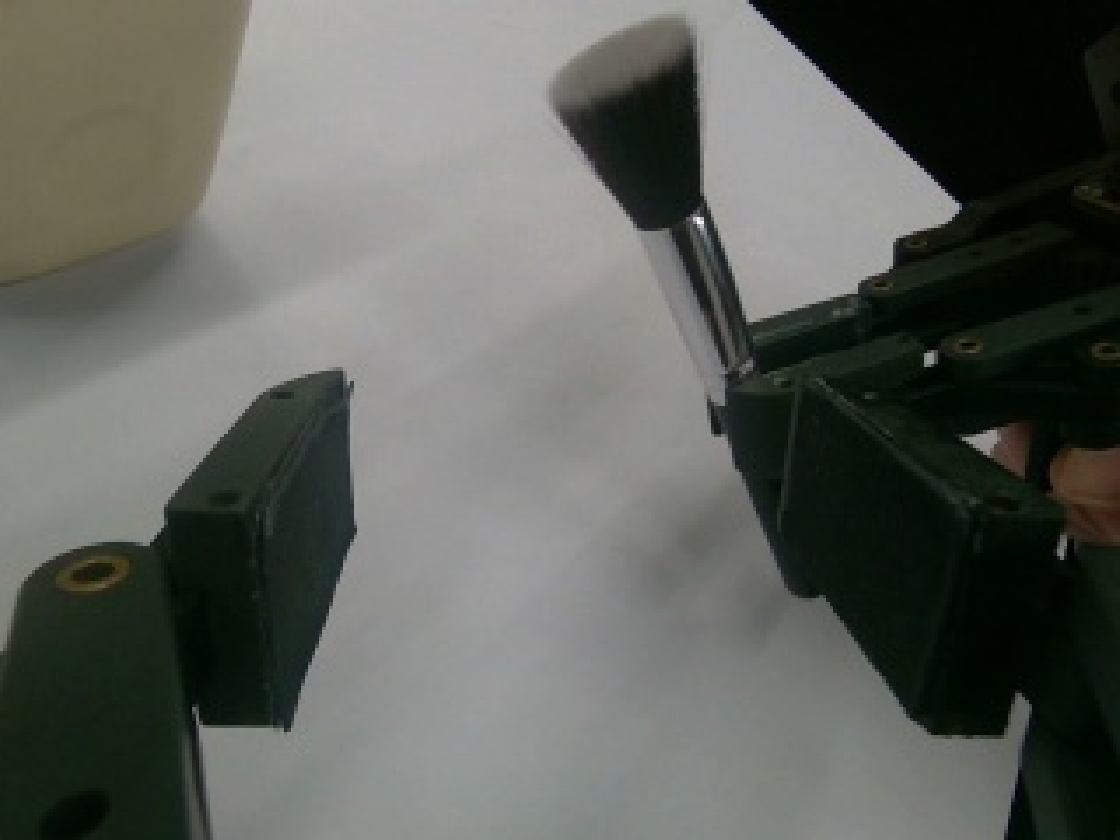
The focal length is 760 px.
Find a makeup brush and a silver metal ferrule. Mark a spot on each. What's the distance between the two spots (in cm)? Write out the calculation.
Makeup brush: at (624, 92), depth ≈ 12.7 cm
Silver metal ferrule: at (687, 253), depth ≈ 14.4 cm
Offset across the image ≈ 2.8 cm
Depth offset = 14.4 - 12.7 = 1.7 cm
Total distance = sqrt(offset across the image^2 + depth offset^2) = sqrt(2.8^2 + 1.7^2) = 3.3 cm
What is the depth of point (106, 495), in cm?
17.1
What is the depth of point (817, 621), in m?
0.249
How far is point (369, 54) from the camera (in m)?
0.292
